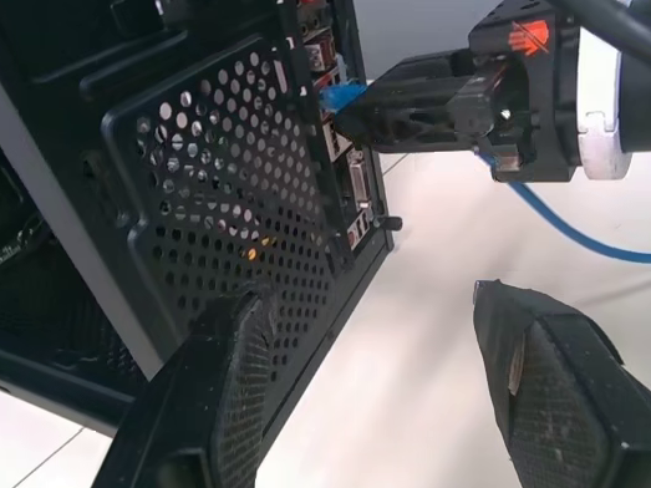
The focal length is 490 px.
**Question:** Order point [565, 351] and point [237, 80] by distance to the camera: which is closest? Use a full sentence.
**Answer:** Of point [565, 351] and point [237, 80], the camera is closer to point [565, 351].

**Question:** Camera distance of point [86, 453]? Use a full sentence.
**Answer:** Seen from the camera, point [86, 453] lies at a depth of 9.9 in.

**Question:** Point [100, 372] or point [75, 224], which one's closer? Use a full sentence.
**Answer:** Of point [75, 224] and point [100, 372], nearest the camera position is point [75, 224].

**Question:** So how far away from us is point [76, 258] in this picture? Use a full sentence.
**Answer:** The estimated depth of point [76, 258] from the camera is 5.9 in.

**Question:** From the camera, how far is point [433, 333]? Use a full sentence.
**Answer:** The scene depth at point [433, 333] is 10.9 in.

